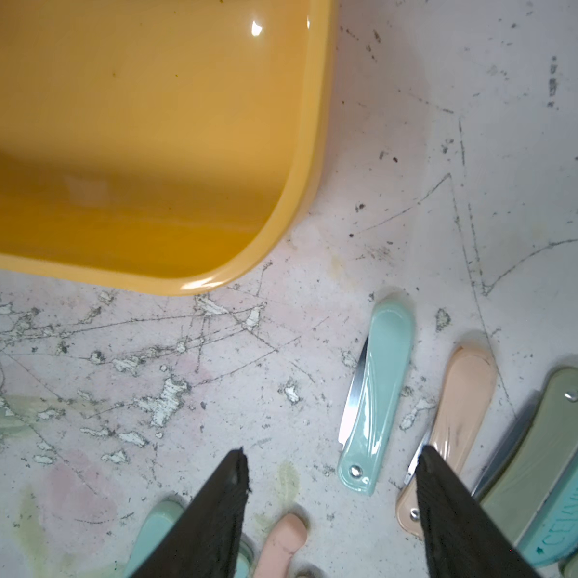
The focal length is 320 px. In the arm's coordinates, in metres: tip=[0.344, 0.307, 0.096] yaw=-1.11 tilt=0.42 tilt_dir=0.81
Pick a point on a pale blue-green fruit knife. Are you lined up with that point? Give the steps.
Pale blue-green fruit knife: at (375, 390)
Spot straight below the gripper: (351, 376)
Offset right in the image ≈ 0.013 m
Offset up in the image ≈ -0.004 m
Image right, in the arm's axes = (cos(yaw), sin(yaw)) = (cos(-1.11), sin(-1.11)) = (0.445, -0.896)
Image up, in the arm's axes = (-sin(yaw), cos(yaw)) = (0.896, 0.445)
Move = offset right × image right + offset up × image up = 0.013 × (0.445, -0.896) + (-0.004) × (0.896, 0.445) = (0.002, -0.013) m
Goal = tip + move = (0.344, 0.307) + (0.002, -0.013) = (0.346, 0.294) m
Length of the move = √(0.002² + (-0.013)²) = 0.013 m
Lined up (within 0.02 m)? 0.013 < 0.02, so yes
